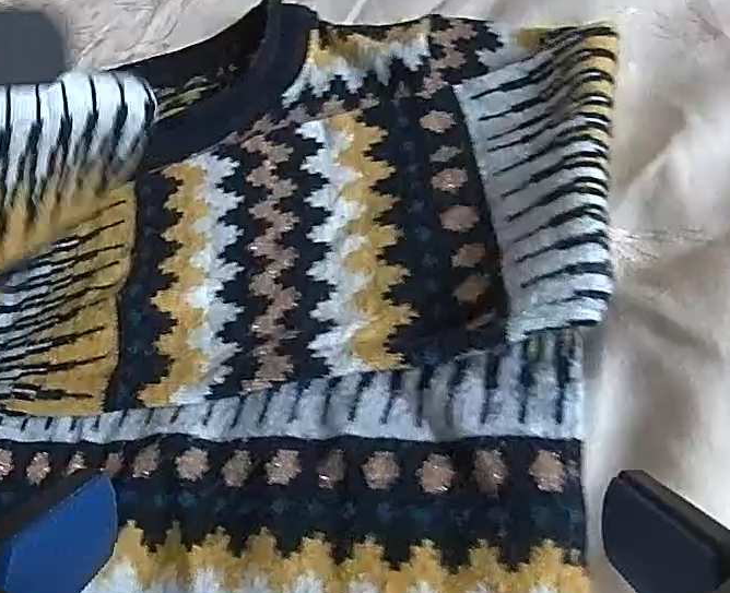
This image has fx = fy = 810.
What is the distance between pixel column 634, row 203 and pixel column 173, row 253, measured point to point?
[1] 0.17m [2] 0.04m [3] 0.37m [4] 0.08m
[1]
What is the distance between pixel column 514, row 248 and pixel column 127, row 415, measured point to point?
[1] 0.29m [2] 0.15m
[2]
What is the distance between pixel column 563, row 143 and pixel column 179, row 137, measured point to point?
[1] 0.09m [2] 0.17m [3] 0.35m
[2]
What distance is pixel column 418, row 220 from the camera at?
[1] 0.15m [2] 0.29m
[2]
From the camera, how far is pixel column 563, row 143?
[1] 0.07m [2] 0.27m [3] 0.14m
[2]
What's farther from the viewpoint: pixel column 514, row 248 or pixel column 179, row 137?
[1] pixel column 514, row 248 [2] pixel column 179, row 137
[2]
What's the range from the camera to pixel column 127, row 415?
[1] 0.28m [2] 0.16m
[1]
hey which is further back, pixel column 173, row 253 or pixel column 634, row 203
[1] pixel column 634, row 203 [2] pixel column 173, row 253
[2]
